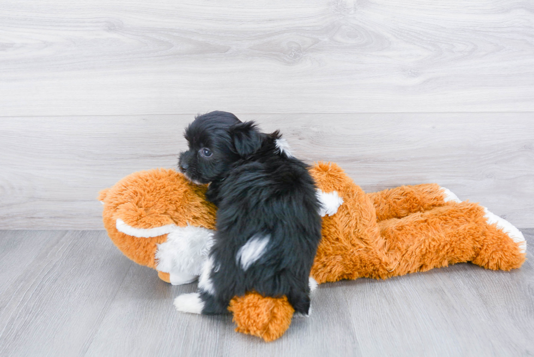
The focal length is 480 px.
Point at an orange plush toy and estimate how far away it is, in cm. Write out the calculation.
Pixel: (344, 248)
Endpoints: (105, 228), (524, 241)
Apparent size = √((524 − 105)² + (241 − 228)²) = 419 px
Real size ≈ 58.1 cm
Distance = focal length × real size ÷ apparent size = 480 × 58.1 ÷ 419 = 66.6 cm
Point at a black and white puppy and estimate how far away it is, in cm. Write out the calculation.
Pixel: (251, 215)
Endpoints: (233, 115), (266, 295)
Apparent size = √((266 − 233)² + (295 − 115)²) = 183 px
Real size ≈ 22.2 cm
Distance = focal length × real size ÷ apparent size = 480 × 22.2 ÷ 183 = 58.2 cm
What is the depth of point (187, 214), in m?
0.636
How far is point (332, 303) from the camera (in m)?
0.634
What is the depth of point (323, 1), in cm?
71.5
